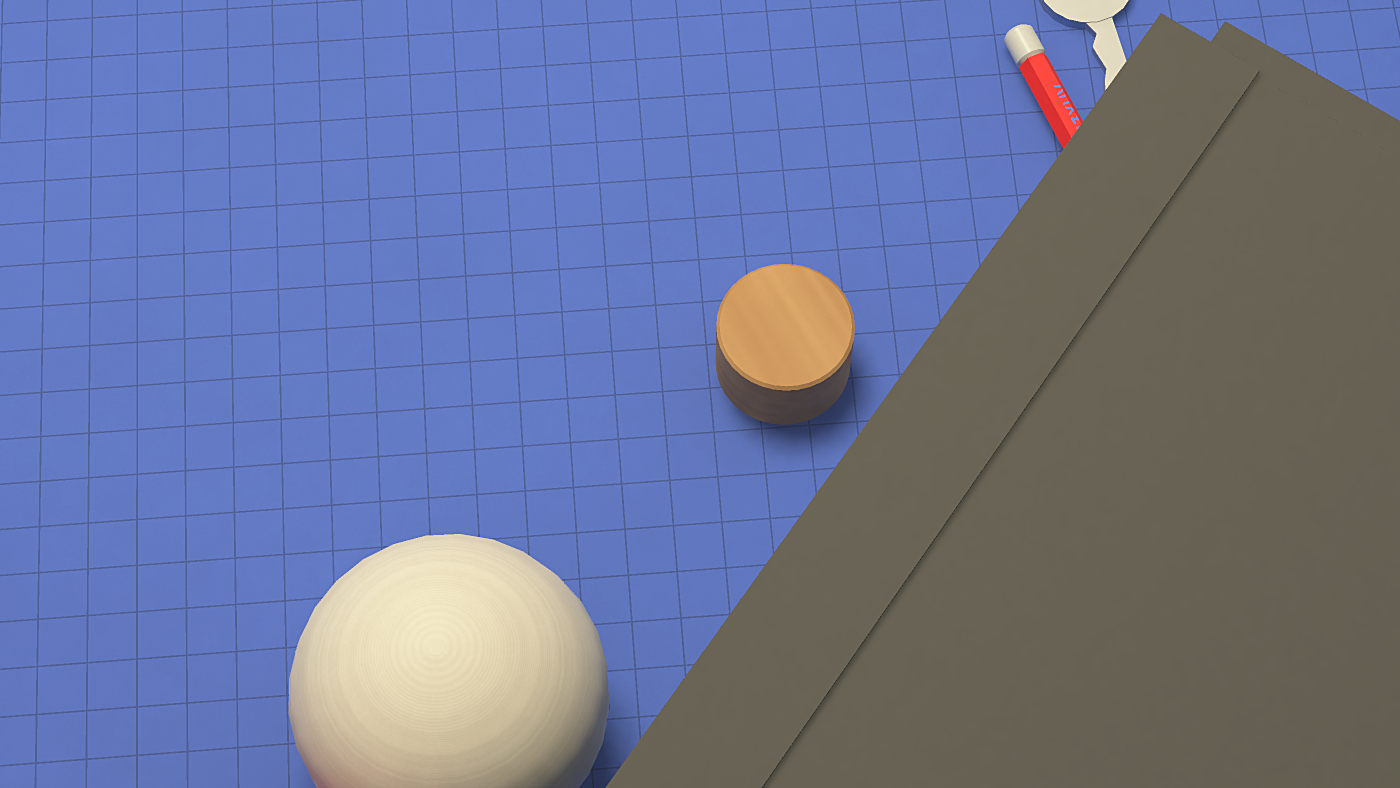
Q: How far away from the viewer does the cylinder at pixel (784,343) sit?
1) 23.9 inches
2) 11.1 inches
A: 1) 23.9 inches
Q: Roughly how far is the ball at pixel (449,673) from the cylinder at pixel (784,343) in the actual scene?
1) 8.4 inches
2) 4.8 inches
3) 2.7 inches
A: 2) 4.8 inches
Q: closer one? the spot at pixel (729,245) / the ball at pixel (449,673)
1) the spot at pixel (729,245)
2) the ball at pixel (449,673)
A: 2) the ball at pixel (449,673)
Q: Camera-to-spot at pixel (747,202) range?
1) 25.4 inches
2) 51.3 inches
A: 1) 25.4 inches
